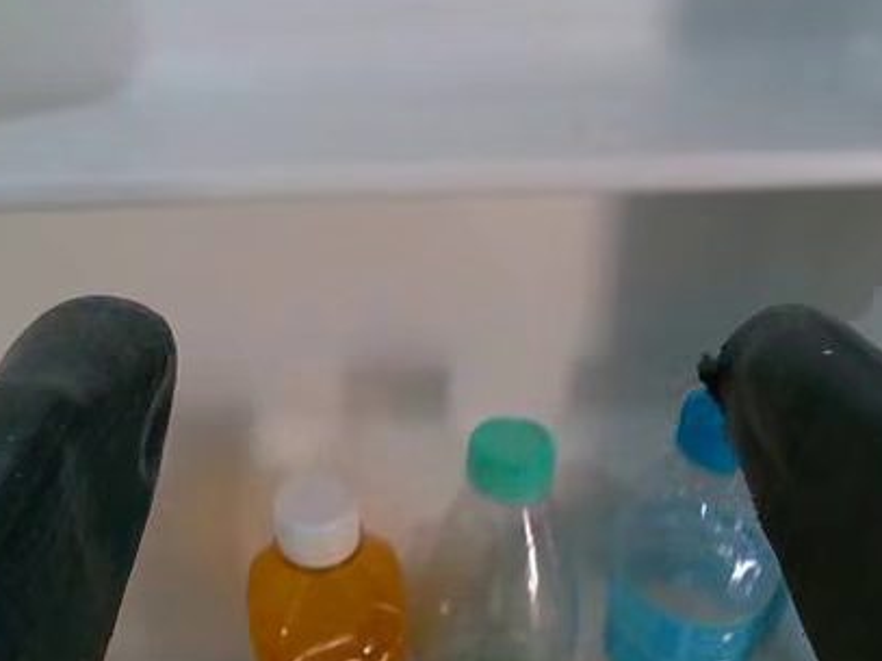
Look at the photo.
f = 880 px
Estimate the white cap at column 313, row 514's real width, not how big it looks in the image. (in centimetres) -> 3.1
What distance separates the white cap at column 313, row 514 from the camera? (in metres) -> 0.321
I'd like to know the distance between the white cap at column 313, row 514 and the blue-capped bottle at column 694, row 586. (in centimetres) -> 13.8
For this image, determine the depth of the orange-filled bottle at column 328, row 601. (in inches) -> 12.5
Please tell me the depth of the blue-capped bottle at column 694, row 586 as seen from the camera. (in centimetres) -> 31.1
